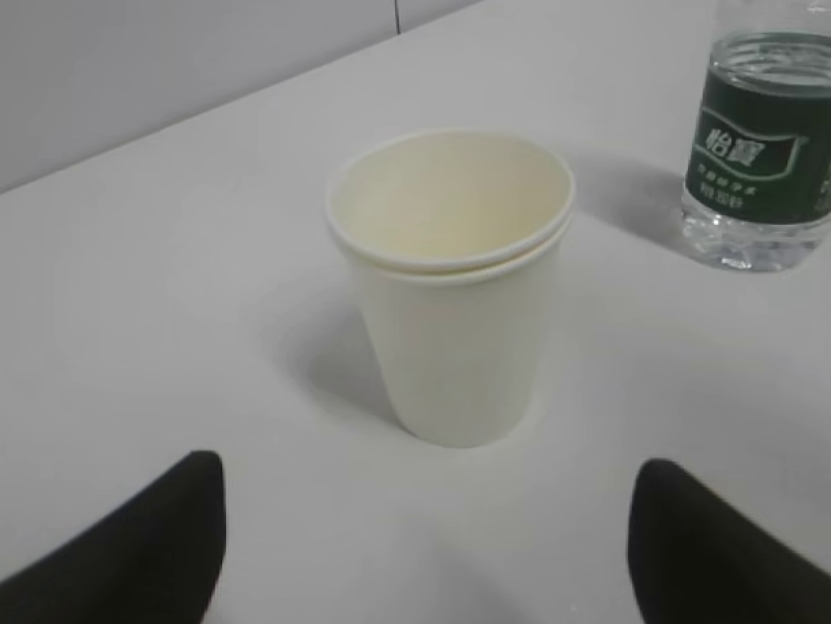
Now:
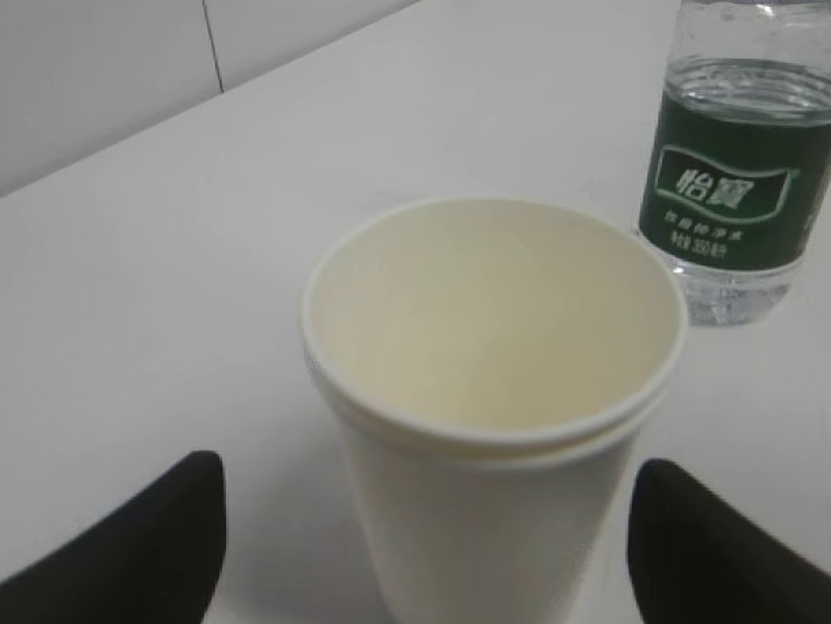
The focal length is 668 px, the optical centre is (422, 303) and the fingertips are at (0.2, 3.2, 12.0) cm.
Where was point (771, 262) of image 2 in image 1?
[787, 218]
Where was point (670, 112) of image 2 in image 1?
[709, 80]
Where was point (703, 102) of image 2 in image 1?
[732, 73]
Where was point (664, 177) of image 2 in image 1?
[700, 135]
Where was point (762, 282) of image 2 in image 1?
[779, 236]
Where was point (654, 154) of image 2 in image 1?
[699, 114]
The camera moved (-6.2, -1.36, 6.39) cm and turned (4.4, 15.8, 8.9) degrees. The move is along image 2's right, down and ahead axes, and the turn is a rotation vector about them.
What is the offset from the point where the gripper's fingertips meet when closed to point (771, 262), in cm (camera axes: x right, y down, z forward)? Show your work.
In image 1: (787, 218)
Lens distortion: small
Corrected for the turn = (787, 218) rotated by (-4.4, -15.8, -8.9) degrees = (562, 239)
Shift in x = 562 - 771 = -209 px
Pixels from centre = 562 - 422 = 140 px
Depth = (focal length * move right - pixels from centre * move ahead) / shift = (668 * (-6.2) - 140 * 6.39) / (-209) = (-4141.6 - 894.6) / (-209) = -5036.2 / (-209) = 24.1 cm
Right of the camera = (x - centre x) * depth / focal length = (771 - 422) * 24.1 / 668 = 12.6 cm
Down from the camera = (y - centre y) * depth / focal length = (262 - 303) * 24.1 / 668 = -1.5 cm
From the fingertips = (right, down, depth) - fingertips = (12.6, -1.5, 24.1) - (0.2, 3.2, 12.0) = (12.4, -4.7, 12.1) cm
Between the fingers? no
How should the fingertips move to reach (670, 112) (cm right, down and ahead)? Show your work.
In image 1: (709, 80)
Lens distortion: small
Corrected for the turn = (709, 80) rotated by (-4.4, -15.8, -8.9) degrees = (476, 124)
Shift in x = 476 - 670 = -194 px
Pixels from centre = 476 - 422 = 54 px
Depth = (focal length * move right - pixels from centre * move ahead) / shift = (668 * (-6.2) - 54 * 6.39) / (-194) = (-4141.6 - 345.06) / (-194) = -4486.66 / (-194) = 23.1 cm
Right of the camera = (x - centre x) * depth / focal length = (670 - 422) * 23.1 / 668 = 8.6 cm
Down from the camera = (y - centre y) * depth / focal length = (112 - 303) * 23.1 / 668 = -6.6 cm
From the fingertips = (right, down, depth) - fingertips = (8.6, -6.6, 23.1) - (0.2, 3.2, 12.0) = (8.4, -9.8, 11.1) cm
Between the fingers? no
